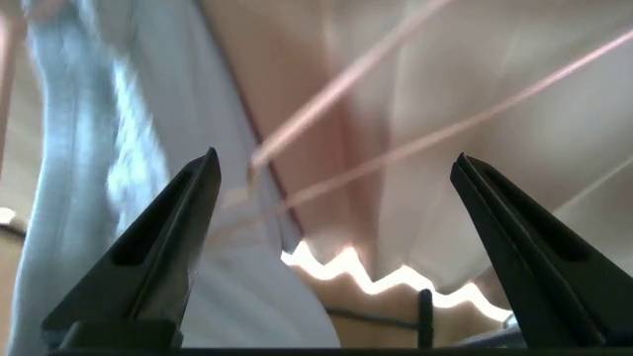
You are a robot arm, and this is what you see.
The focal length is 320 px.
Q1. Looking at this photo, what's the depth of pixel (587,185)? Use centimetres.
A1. Looks like 40.0 centimetres.

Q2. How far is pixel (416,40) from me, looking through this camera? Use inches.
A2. The camera is 10.1 inches from pixel (416,40).

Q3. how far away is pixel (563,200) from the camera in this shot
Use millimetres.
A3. Roughly 435 millimetres from the viewpoint.

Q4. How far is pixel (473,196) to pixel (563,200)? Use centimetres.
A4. Best guess: 41.0 centimetres.

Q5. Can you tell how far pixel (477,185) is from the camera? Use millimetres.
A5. It's 130 millimetres away.

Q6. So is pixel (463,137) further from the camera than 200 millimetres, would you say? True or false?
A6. True

